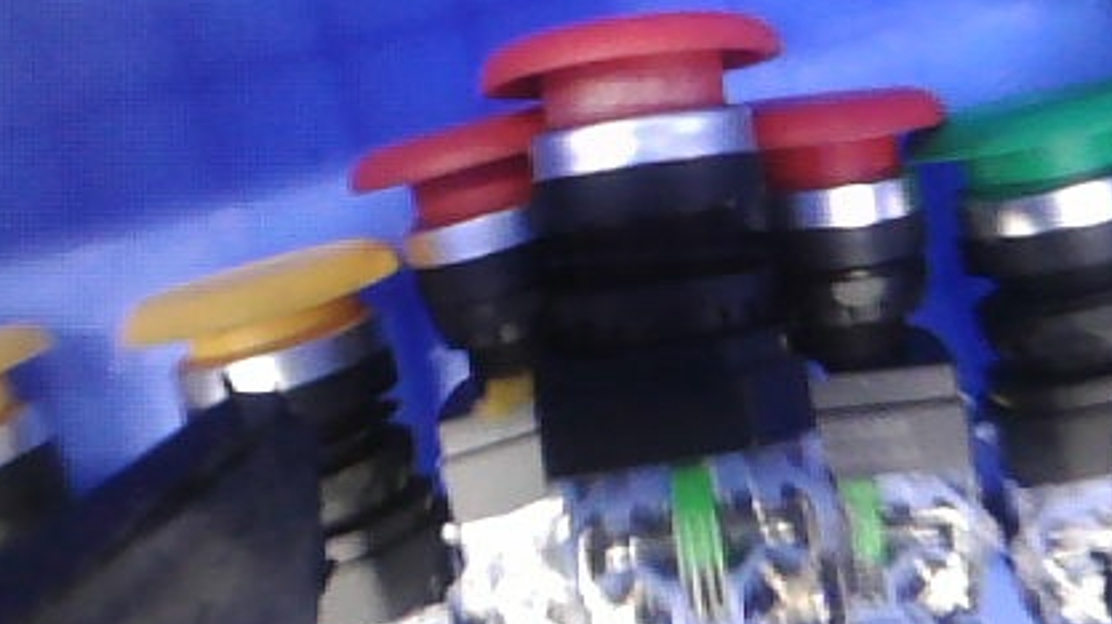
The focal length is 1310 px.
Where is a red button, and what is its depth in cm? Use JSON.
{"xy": [822, 140], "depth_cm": 16.8}
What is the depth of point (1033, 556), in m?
0.179
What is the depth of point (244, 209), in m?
0.198
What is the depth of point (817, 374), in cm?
17.7
